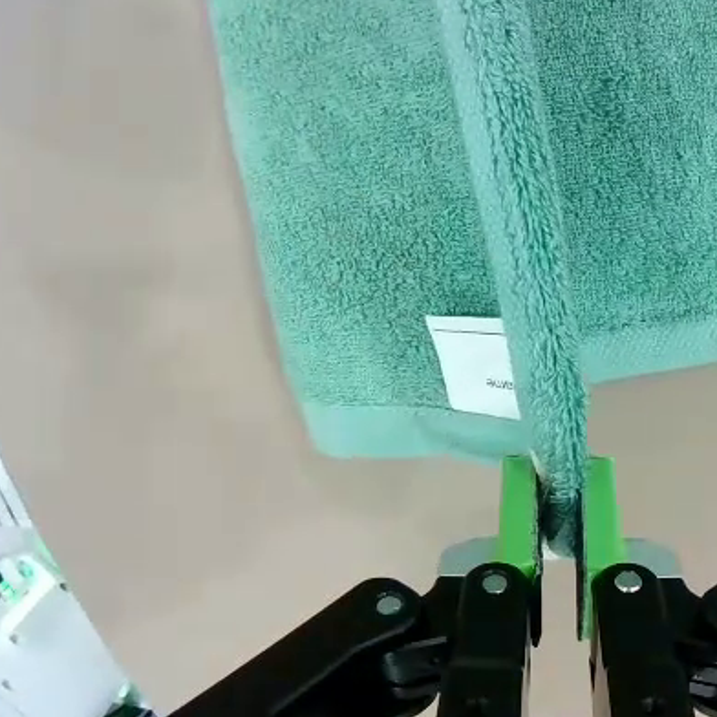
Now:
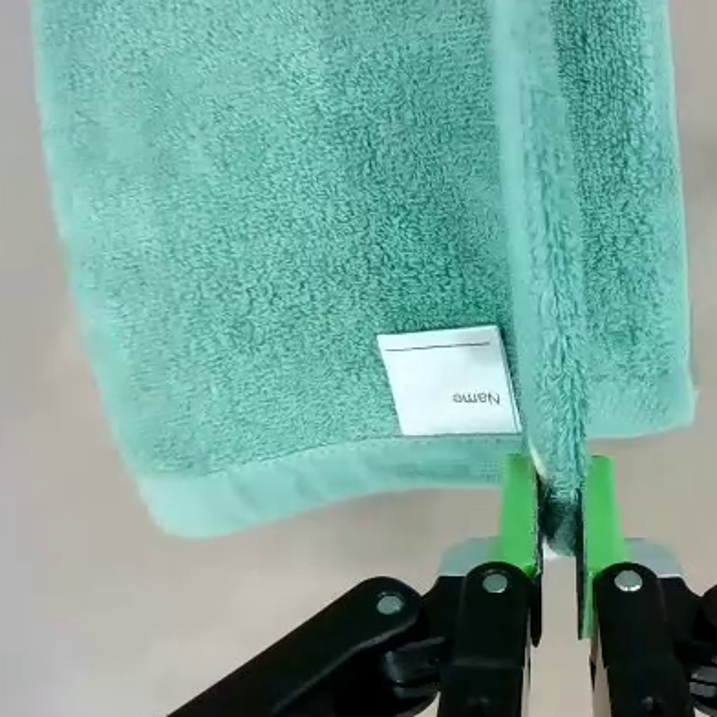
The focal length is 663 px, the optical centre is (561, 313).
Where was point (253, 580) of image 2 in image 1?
[445, 493]
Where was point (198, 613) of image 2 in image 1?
[387, 529]
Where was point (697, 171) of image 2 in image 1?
out of view
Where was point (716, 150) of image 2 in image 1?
out of view
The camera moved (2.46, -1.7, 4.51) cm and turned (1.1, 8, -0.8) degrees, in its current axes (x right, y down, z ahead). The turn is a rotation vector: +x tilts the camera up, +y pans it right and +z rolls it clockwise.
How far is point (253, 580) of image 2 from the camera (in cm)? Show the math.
Same point in image 1: (445, 493)
Lens distortion: too large to triangulate
Depth ≈ 20.0 cm
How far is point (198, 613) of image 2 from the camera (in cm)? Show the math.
Same point in image 1: (387, 529)
Lens distortion: too large to triangulate
Depth ≈ 20.2 cm
